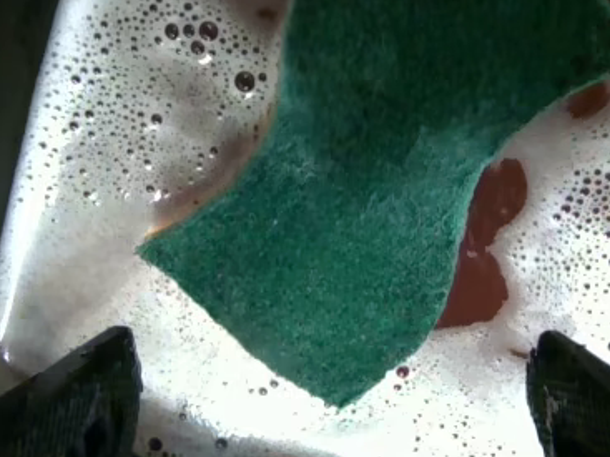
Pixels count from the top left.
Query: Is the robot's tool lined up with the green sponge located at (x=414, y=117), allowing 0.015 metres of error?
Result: no
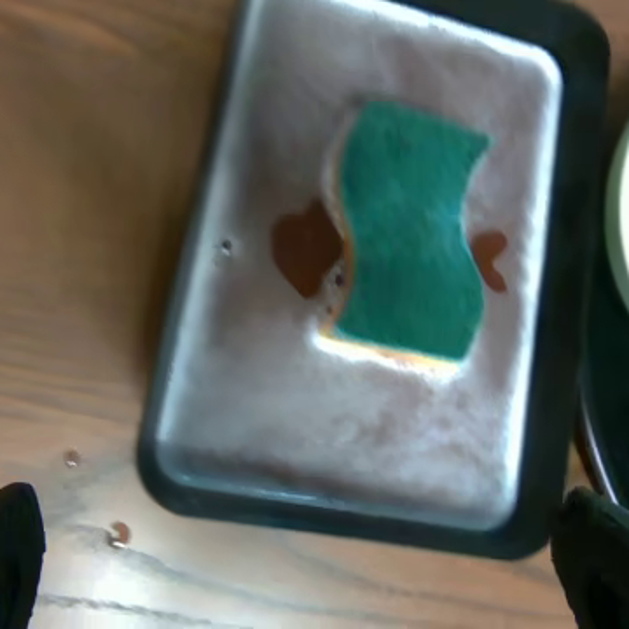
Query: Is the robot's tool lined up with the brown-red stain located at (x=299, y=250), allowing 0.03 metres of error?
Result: yes
